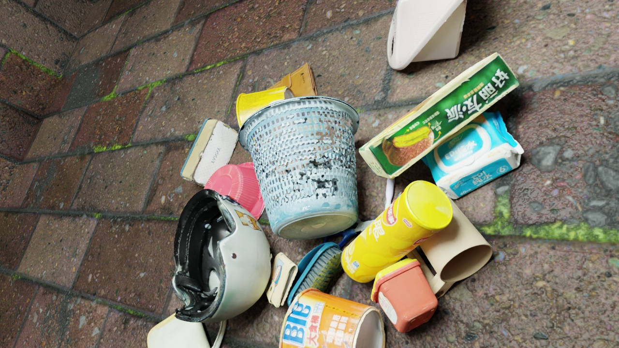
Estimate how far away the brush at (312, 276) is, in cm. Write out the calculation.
Opposite edges: (336, 243), (288, 306)
Real span across the view ~ 14.1 cm
Span in pixels = sqrt((336 - 288)**2 + (306 - 243)**2) = 79 px
Focal length ~ 440 px
Depth = focal length * real span / span in pixels = 440 * 14.1 / 79 = 78.5 cm
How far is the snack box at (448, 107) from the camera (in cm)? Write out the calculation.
Opposite edges: (370, 168), (509, 66)
Real span across the view ~ 27.0 cm
Span in pixels = sqrt((509 - 370)**2 + (168 - 66)**2) = 172 px
Depth = focal length * real span / span in pixels = 440 * 27.0 / 172 = 69.1 cm
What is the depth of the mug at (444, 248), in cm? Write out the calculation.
Opposite edges: (424, 276), (478, 231)
Real span across the view ~ 10.6 cm
Span in pixels = sqrt((478 - 424)**2 + (276 - 231)**2) = 70 px
Depth = focal length * real span / span in pixels = 440 * 10.6 / 70 = 66.6 cm
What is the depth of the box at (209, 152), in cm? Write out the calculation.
Opposite edges: (225, 123), (197, 184)
Real span across the view ~ 16.9 cm
Span in pixels = sqrt((225 - 197)**2 + (184 - 123)**2) = 67 px
Depth = focal length * real span / span in pixels = 440 * 16.9 / 67 = 111.0 cm
